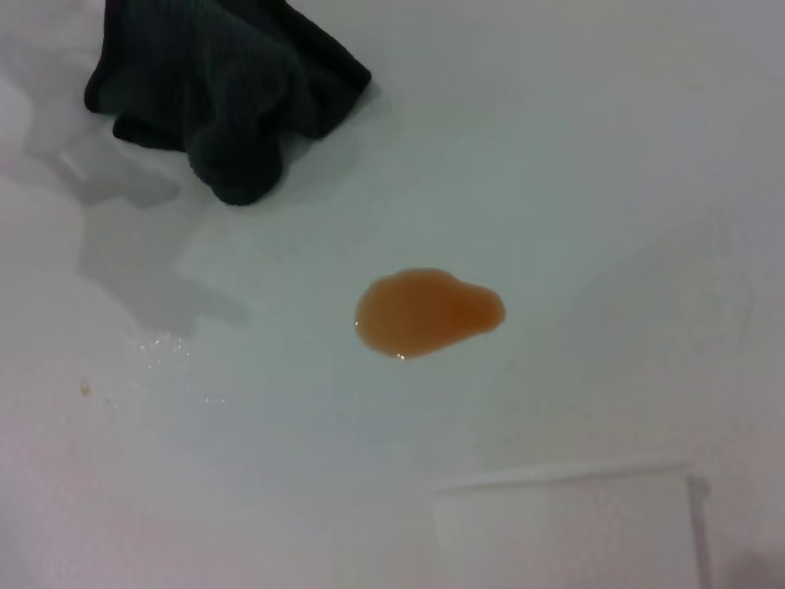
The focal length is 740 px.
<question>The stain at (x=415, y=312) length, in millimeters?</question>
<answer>around 45 millimeters</answer>
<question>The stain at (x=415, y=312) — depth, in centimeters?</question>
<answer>Around 25.0 centimeters.</answer>
